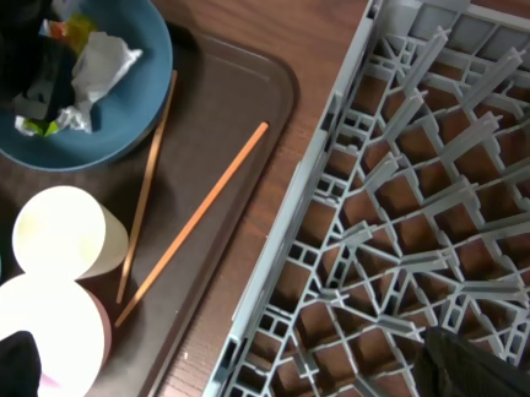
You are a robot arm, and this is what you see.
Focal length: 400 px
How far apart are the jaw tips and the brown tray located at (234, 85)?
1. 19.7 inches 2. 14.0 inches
2. 14.0 inches
